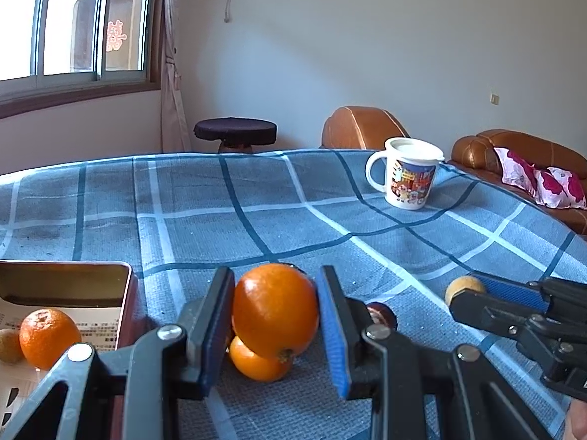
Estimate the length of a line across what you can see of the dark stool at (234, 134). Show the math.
Actual span ≈ 57.3 cm
Edge pixels: (194, 133), (275, 136)
Span in the image = √((275 − 194)² + (136 − 133)²) = 81 px
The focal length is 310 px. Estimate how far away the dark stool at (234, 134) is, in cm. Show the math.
Depth = focal length × actual span / span in the image = 310 × 57.3 / 81 = 219.3 cm
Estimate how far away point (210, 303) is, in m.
0.09
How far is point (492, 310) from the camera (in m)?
0.11
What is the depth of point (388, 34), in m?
2.12
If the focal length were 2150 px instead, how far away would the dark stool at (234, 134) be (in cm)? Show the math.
Depth = focal length × actual span / span in the image = 2150 × 57.3 / 81 = 1520.9 cm
